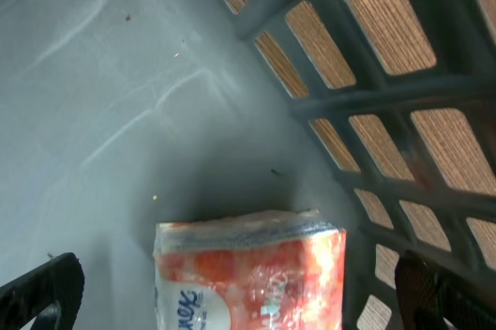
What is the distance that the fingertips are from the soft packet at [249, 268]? The soft packet at [249, 268] is located 0.7 cm from the end effector's fingertips.
